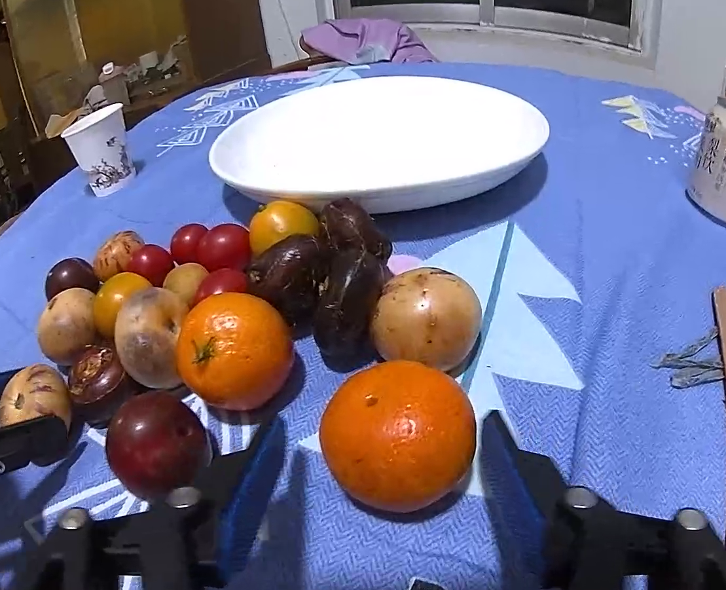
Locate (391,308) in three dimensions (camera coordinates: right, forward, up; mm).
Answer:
(10, 144, -5)

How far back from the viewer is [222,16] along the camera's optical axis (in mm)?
1044

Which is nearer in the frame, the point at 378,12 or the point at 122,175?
the point at 122,175

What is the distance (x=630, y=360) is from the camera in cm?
14.4

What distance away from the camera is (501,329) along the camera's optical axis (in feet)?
0.553

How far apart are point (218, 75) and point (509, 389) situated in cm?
133.2

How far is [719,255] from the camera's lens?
0.186 metres

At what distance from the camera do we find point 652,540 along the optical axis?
55 mm

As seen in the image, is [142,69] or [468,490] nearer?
[468,490]

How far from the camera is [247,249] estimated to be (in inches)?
8.16

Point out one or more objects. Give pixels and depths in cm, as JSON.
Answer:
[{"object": "lone mandarin", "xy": [398, 436], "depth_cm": 9.9}]

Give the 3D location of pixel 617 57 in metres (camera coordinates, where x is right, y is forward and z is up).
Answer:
(0.801, 0.944, 0.787)

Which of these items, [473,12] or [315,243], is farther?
[473,12]

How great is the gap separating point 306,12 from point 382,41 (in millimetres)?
482

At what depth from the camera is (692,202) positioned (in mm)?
232

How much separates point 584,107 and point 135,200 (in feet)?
1.580

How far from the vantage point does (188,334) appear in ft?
0.449

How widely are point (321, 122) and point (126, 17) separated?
1639 millimetres
